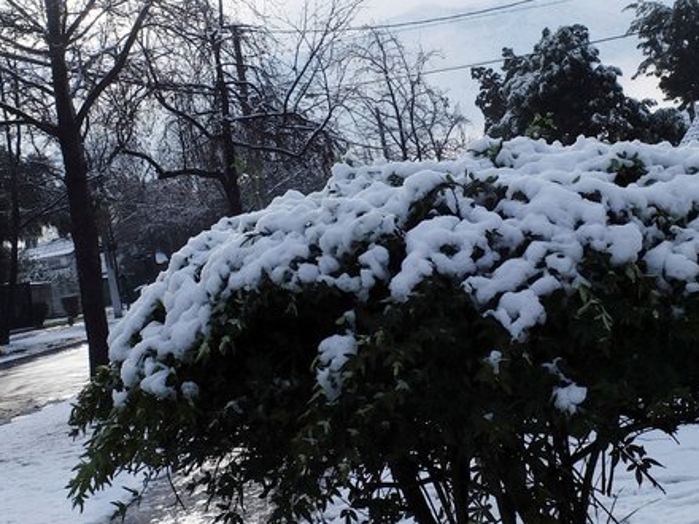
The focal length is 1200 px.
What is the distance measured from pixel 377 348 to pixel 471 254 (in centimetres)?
35

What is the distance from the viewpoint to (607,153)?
3127 mm

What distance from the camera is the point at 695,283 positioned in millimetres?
2623

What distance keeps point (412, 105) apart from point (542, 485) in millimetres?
38065

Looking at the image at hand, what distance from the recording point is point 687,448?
7621 millimetres

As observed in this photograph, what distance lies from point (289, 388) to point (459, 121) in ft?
132

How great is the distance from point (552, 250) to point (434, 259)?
0.26 meters

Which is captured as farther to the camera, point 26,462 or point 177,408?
point 26,462

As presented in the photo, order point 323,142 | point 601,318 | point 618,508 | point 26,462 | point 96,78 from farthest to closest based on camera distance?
point 323,142 > point 96,78 > point 26,462 > point 618,508 > point 601,318

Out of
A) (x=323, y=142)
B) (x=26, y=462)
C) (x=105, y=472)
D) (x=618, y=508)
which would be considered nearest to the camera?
(x=105, y=472)

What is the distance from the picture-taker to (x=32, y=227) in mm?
48576

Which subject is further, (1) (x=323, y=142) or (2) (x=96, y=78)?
(1) (x=323, y=142)

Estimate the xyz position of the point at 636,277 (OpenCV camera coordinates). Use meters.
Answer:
(0.61, 0.03, 2.61)

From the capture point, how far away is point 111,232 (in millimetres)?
52674

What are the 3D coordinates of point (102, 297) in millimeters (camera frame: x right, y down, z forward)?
(-2782, 402, 13357)

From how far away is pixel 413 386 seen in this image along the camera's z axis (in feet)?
8.37

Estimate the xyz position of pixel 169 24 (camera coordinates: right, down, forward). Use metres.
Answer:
(-2.02, -2.66, 13.35)

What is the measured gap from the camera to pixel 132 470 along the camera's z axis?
308 cm

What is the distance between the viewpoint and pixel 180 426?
279cm

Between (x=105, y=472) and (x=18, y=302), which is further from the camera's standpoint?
(x=18, y=302)

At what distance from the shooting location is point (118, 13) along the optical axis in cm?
1319

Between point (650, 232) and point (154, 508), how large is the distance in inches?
257

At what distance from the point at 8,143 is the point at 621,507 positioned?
993 inches
